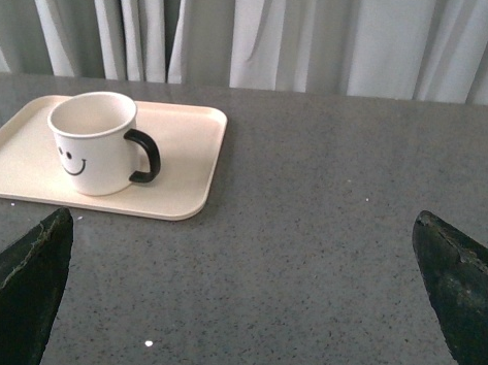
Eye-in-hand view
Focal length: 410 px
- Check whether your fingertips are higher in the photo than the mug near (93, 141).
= no
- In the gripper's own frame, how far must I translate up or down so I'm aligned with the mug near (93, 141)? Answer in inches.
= down 5.9
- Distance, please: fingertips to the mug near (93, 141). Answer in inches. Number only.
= 13.5
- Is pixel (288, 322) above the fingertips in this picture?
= no
